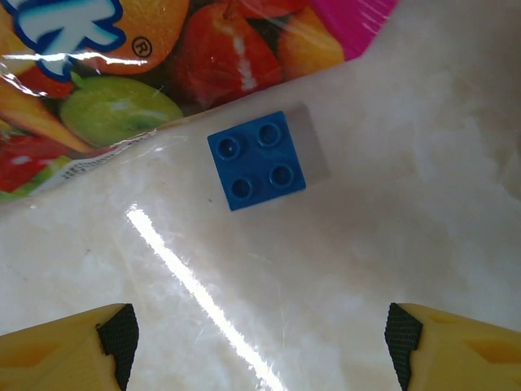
What is the depth gap between the gripper fingertips and the blue lego at (x=256, y=159), along the approach direction only? Reply in plain English. Approx. 49 mm.
What left-right shift would put the TCP in line with the blue lego at (x=256, y=159)? Reply in plain English. My estimate is 2 mm left.
How should the jaws travel relative to themselves to get to the candy bag at (x=98, y=73)? Reply in plain English. 52 mm left, 64 mm up and 40 mm forward in the gripper frame.
